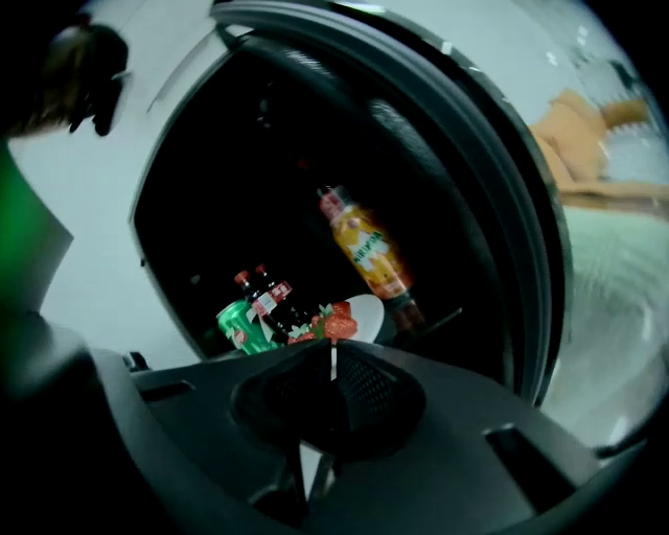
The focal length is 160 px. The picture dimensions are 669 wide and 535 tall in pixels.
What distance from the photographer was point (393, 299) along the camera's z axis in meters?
0.172

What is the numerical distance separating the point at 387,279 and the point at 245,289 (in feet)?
0.822

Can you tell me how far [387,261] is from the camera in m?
0.162

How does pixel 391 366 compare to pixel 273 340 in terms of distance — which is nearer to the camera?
pixel 391 366

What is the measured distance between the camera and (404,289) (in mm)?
166

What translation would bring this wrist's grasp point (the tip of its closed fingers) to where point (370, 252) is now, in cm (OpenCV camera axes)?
(4.4, -6.6, 5.6)

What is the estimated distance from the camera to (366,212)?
0.160 metres

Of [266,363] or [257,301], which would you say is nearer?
[266,363]

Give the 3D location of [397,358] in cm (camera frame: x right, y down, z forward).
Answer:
(3.1, 4.7, 6.9)

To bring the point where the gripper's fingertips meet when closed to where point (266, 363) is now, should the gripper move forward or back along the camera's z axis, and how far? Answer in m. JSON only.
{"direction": "back", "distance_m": 0.047}

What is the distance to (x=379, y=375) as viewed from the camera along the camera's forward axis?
65 mm

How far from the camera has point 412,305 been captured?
16.5 centimetres

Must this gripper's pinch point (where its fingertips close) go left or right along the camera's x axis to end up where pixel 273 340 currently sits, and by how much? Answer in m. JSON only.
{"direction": "left", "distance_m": 0.090}

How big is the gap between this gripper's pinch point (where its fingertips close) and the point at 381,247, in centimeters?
10.5

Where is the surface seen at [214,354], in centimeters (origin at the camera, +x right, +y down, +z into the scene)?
(-17.8, 13.2, 18.0)

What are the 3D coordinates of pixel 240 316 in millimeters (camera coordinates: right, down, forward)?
(-138, 74, 205)

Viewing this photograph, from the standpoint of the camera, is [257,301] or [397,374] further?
[257,301]

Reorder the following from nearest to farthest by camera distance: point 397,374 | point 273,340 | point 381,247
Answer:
point 397,374 < point 381,247 < point 273,340

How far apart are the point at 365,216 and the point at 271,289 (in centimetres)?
23.3

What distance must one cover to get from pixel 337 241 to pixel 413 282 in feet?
0.322

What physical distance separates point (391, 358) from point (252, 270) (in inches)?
12.52

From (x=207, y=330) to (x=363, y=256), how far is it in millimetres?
250

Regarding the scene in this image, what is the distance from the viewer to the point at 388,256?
6.34 inches

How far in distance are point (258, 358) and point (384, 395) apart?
6.1 cm

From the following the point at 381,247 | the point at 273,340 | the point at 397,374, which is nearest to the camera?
the point at 397,374

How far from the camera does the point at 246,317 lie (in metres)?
0.209

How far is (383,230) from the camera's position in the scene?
0.160 metres
